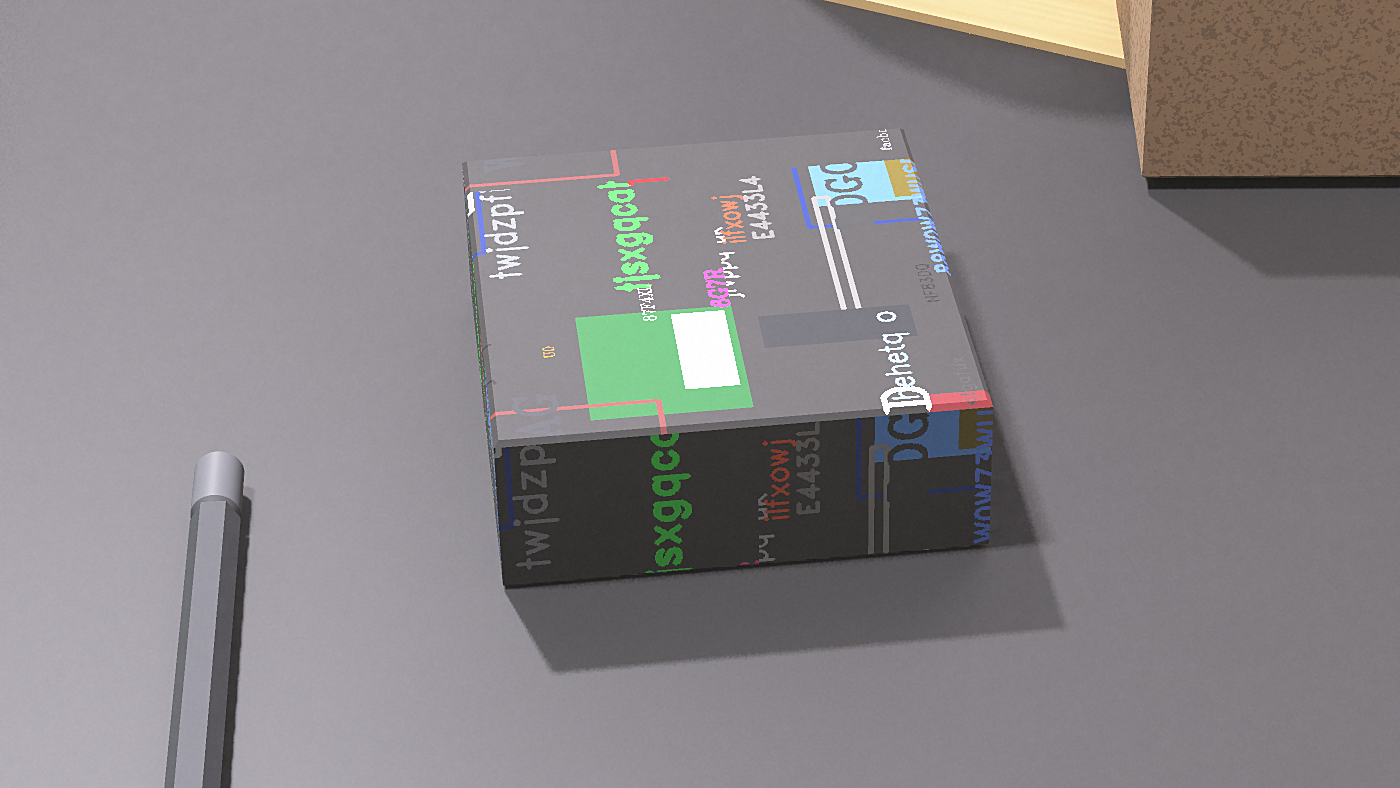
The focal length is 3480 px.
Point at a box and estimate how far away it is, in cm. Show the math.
Position in the image: (721, 358)
Edge pixels: (480, 374), (968, 332)
Span in pixels = sqrt((968 - 480)^2 + (374 - 332)^2) = 490 px
Real span: about 7.5 cm
Distance = focal length * real span / span in pixels = 3480 * 7.5 / 490 = 53.3 cm
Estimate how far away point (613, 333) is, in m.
0.53
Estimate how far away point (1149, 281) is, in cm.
59.3
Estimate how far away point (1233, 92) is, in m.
0.61
